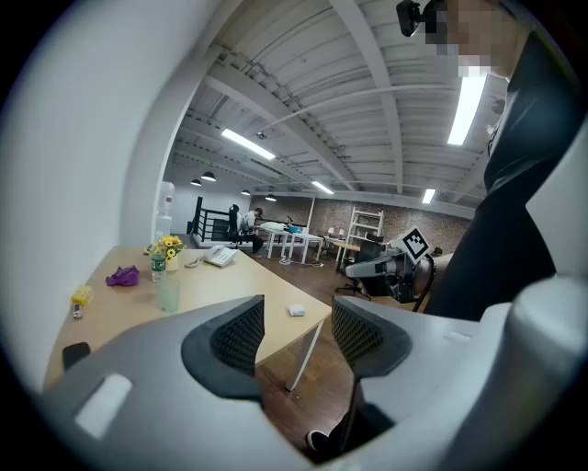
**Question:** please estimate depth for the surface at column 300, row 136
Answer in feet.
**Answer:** The surface at column 300, row 136 appears at a camera distance of 7.4 feet.

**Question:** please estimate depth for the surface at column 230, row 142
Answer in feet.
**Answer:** The surface at column 230, row 142 appears at a camera distance of 9.8 feet.

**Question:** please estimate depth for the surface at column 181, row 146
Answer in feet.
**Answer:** The surface at column 181, row 146 appears at a camera distance of 11.0 feet.

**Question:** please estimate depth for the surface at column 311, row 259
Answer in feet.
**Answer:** The surface at column 311, row 259 appears at a camera distance of 14.5 feet.

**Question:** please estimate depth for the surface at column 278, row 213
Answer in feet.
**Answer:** The surface at column 278, row 213 appears at a camera distance of 19.4 feet.

